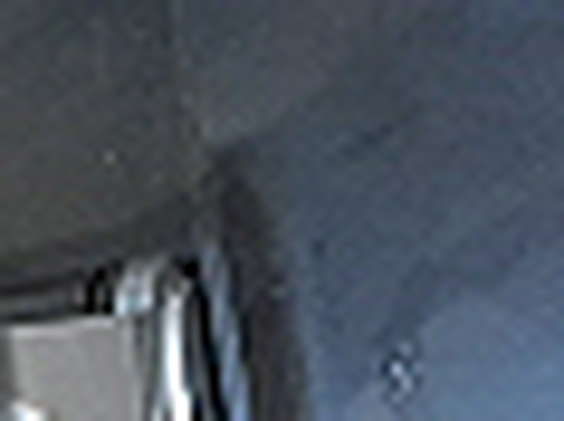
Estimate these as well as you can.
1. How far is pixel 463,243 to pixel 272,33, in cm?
13.9 cm
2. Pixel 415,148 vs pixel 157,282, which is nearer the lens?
pixel 157,282
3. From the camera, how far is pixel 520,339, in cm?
38.4 cm
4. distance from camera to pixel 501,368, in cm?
38.3 cm
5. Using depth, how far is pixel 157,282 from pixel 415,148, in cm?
14.2 cm
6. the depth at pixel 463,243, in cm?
39.7 cm
